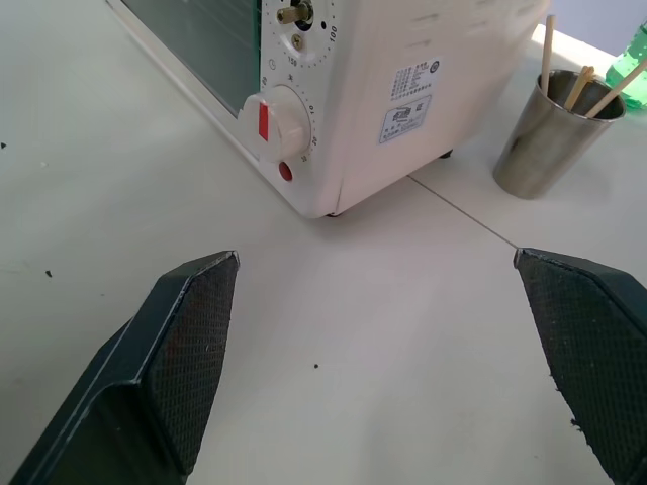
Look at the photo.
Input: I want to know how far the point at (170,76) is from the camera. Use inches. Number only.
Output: 14.3
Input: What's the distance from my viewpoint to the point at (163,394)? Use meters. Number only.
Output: 0.062
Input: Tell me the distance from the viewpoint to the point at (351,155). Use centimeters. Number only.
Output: 22.9
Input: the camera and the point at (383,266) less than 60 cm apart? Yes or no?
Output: yes
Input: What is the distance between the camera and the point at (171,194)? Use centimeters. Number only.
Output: 28.8
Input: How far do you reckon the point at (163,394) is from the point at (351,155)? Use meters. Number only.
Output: 0.188
